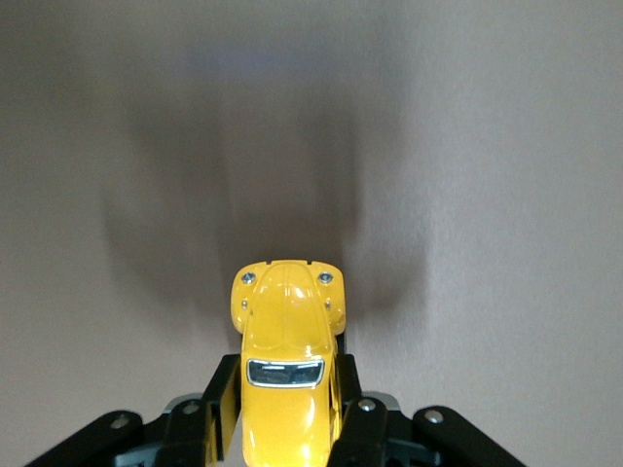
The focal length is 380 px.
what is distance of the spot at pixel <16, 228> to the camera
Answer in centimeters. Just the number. 16.8
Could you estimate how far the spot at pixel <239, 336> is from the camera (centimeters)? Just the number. 17.1
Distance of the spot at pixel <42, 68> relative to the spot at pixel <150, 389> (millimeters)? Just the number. 149
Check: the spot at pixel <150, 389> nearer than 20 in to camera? yes
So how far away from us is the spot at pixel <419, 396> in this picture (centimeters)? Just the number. 16.9
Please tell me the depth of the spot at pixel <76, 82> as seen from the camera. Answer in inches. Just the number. 6.1
